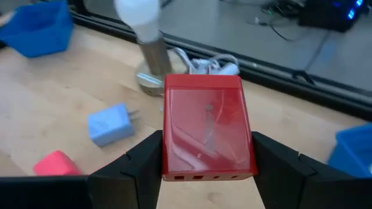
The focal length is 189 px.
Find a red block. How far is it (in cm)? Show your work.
Position in the image: (206, 130)
Endpoints: (163, 128), (250, 128)
Apparent size = 250 − 163 = 87 px
Physical size ≈ 4.2 cm
Depth = focal length × physical size / apparent size = 189 × 4.2 / 87 = 9.1 cm
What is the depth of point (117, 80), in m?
0.349
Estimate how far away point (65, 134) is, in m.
0.283
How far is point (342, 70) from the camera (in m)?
1.316
